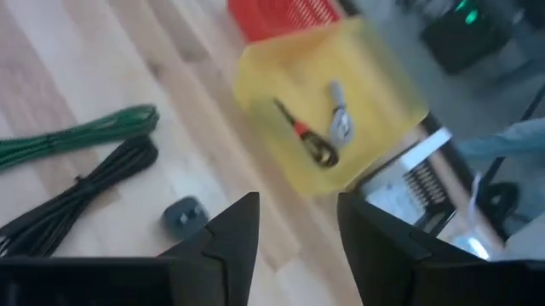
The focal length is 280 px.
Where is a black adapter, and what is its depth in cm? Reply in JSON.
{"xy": [183, 213], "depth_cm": 23.8}
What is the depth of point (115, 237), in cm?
24.2
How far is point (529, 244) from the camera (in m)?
0.34
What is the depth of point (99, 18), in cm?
30.7
